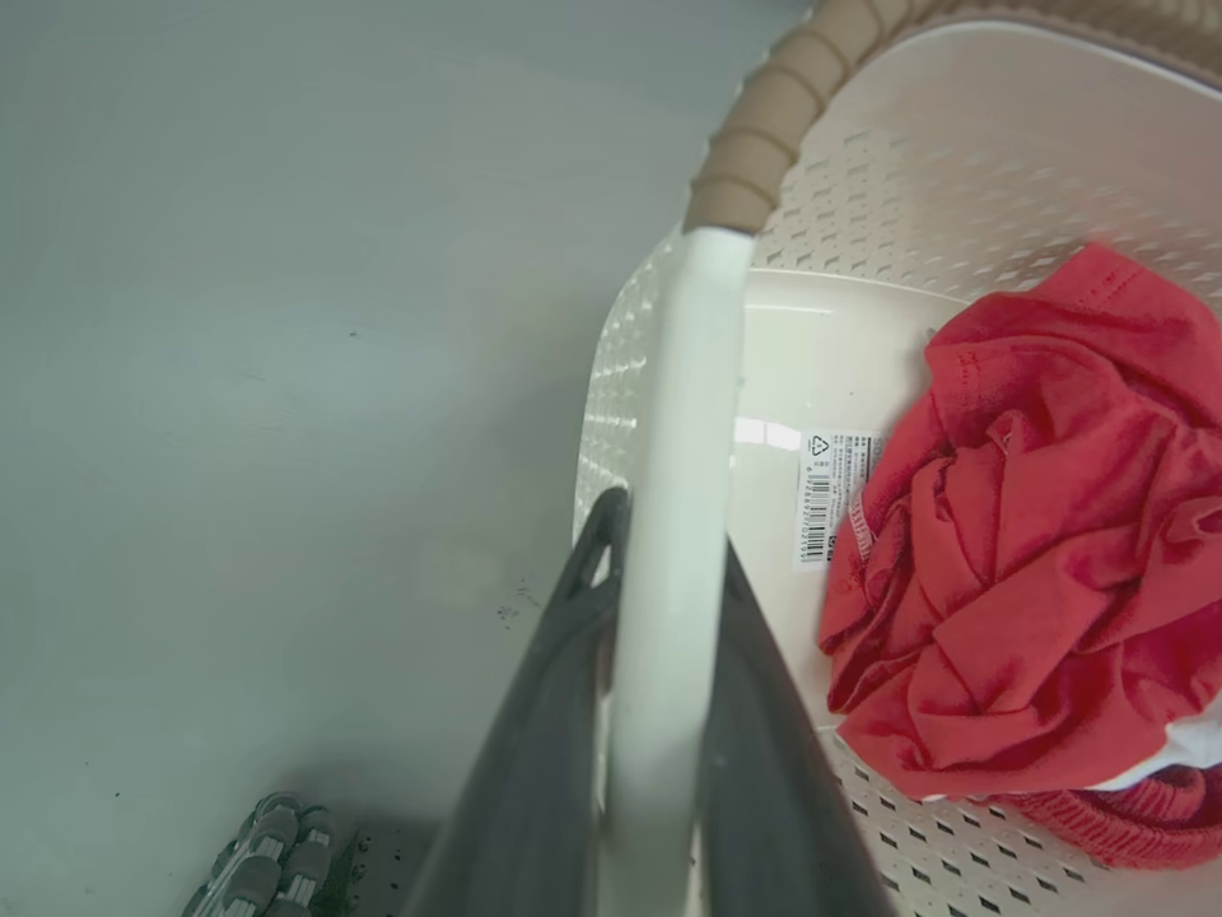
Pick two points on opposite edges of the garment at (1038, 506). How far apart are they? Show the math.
Actual size ≈ 13.6 cm
Edge pixels: (932, 372), (1200, 711)
Size in pixels = √((1200 − 932)² + (711 − 372)²) = 432 px
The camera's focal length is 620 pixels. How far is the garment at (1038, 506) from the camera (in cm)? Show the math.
Depth = focal length × actual size / size in pixels = 620 × 13.6 / 432 = 19.5 cm
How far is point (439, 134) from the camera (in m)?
0.360
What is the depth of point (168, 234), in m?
0.321
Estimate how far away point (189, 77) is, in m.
0.315
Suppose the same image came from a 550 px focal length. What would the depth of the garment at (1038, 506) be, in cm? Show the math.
Depth = focal length × actual size / size in pixels = 550 × 13.6 / 432 = 17.3 cm
